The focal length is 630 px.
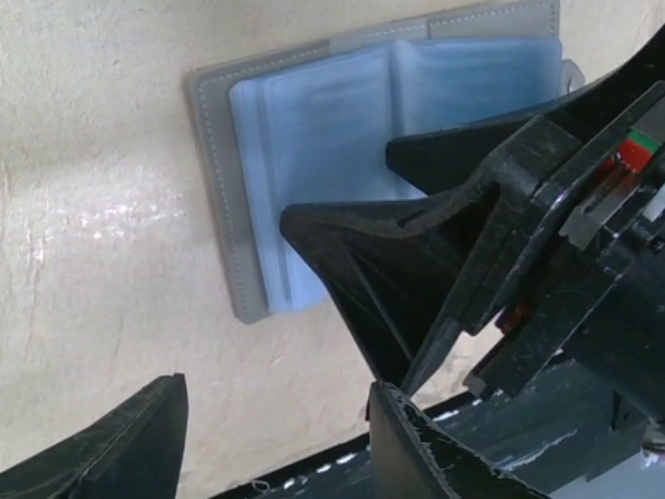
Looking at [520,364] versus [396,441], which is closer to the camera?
[396,441]

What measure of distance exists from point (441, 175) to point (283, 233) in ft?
0.22

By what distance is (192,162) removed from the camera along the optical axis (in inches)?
8.99

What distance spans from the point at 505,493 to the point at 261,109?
0.570 feet

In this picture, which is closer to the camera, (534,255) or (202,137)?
(534,255)

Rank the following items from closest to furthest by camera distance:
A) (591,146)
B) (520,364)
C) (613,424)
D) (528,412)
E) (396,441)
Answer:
1. (396,441)
2. (591,146)
3. (520,364)
4. (528,412)
5. (613,424)

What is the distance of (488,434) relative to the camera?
1.266 feet

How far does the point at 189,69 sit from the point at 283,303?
0.10 meters

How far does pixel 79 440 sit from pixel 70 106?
0.437ft

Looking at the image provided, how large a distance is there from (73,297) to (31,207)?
3.6cm

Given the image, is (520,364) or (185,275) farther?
(185,275)

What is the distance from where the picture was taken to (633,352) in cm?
15.5

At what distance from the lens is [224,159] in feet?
0.77

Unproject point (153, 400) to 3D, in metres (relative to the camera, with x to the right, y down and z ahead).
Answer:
(-0.035, 0.030, 0.120)

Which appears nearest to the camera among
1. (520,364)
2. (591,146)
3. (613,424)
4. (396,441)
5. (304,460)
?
(396,441)

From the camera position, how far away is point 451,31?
0.27 m

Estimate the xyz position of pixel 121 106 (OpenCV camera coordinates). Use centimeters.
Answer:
(-7.1, -4.7, 20.9)

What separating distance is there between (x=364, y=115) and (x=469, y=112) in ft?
0.16

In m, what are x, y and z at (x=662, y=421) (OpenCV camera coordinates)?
(0.085, 0.044, 0.160)

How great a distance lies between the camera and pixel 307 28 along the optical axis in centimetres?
23.6

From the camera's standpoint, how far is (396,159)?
0.26 metres

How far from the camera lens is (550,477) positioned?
440mm

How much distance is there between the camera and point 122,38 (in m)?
0.20
